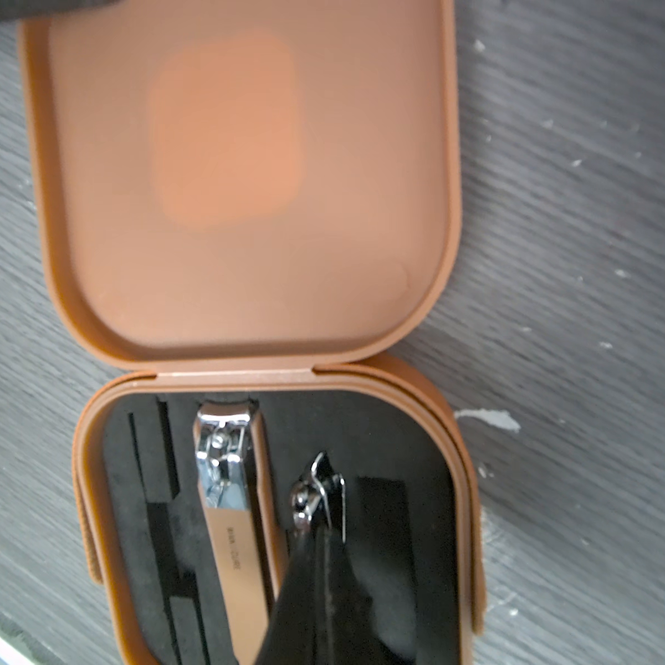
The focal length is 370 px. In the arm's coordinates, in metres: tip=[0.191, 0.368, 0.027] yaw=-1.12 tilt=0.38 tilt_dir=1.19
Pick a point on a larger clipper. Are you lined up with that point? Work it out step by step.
Larger clipper: at (230, 507)
Where the gripper would land: (345, 507)
Error right in the picture: about -0.026 m
Error up in the picture: about 0.009 m
Picture right, in the arm's axes = (cos(yaw), sin(yaw)) = (cos(-1.12), sin(-1.12)) = (0.436, -0.900)
Picture up, in the arm's axes = (-sin(yaw), cos(yaw)) = (0.900, 0.436)
Move = error right * picture right + error up * picture up = -0.026 * (0.436, -0.900) + 0.009 * (0.900, 0.436) = (-0.003, 0.027) m
New position = tip + move = (0.191, 0.368) + (-0.003, 0.027) = (0.188, 0.395) m
Distance to move = sqrt((-0.003)^2 + 0.027^2) = 0.027 m
Lined up (within 0.02 m)? 0.027 >= 0.02, so no
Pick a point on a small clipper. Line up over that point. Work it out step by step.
Small clipper: at (317, 489)
Where the gripper would land: (345, 507)
Error right in the picture: about -0.003 m
Error up in the picture: about 0.017 m
Picture right, in the arm's axes = (cos(yaw), sin(yaw)) = (cos(-1.12), sin(-1.12)) = (0.436, -0.900)
Picture up, in the arm's axes = (-sin(yaw), cos(yaw)) = (0.900, 0.436)
Move = error right * picture right + error up * picture up = -0.003 * (0.436, -0.900) + 0.017 * (0.900, 0.436) = (0.014, 0.010) m
New position = tip + move = (0.191, 0.368) + (0.014, 0.010) = (0.205, 0.378) m
Distance to move = sqrt(0.014^2 + 0.010^2) = 0.017 m
Lined up before the move (within 0.02 m)? 0.017 < 0.02, so yes
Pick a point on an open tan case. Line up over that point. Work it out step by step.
Open tan case: at (248, 190)
Where the gripper would land: (345, 507)
Error right in the picture: about -0.023 m
Error up in the picture: about 0.082 m
Picture right, in the arm's axes = (cos(yaw), sin(yaw)) = (cos(-1.12), sin(-1.12)) = (0.436, -0.900)
Picture up, in the arm's axes = (-sin(yaw), cos(yaw)) = (0.900, 0.436)
Move = error right * picture right + error up * picture up = -0.023 * (0.436, -0.900) + 0.082 * (0.900, 0.436) = (0.064, 0.056) m
New position = tip + move = (0.191, 0.368) + (0.064, 0.056) = (0.255, 0.424) m
Distance to move = sqrt(0.064^2 + 0.056^2) = 0.085 m
Lined up before the move (within 0.02 m)? 0.085 >= 0.02, so no
